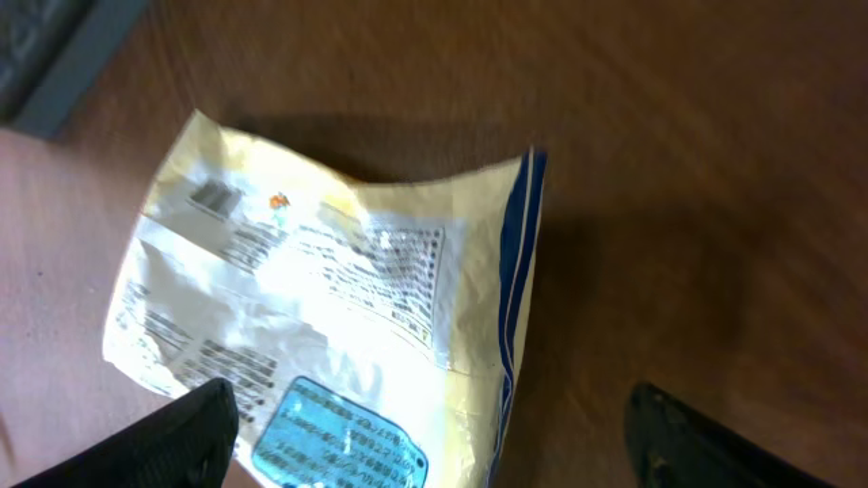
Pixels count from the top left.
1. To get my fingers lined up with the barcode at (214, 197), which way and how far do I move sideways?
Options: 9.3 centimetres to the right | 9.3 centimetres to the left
9.3 centimetres to the left
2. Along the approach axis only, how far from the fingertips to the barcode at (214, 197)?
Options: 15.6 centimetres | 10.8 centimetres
10.8 centimetres
